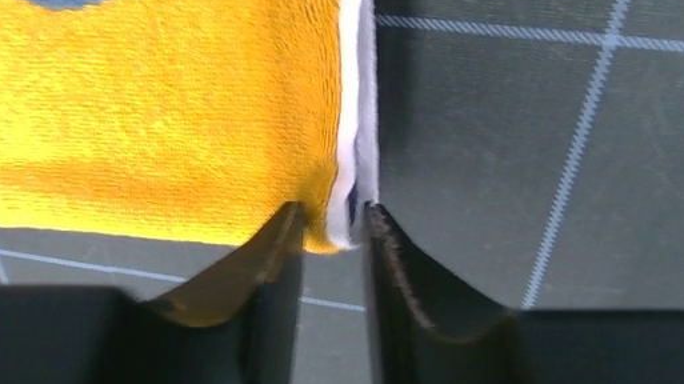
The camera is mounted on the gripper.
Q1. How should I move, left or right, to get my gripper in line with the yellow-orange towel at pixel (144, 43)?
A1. left

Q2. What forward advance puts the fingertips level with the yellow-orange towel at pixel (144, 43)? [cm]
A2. roughly 3.2 centimetres

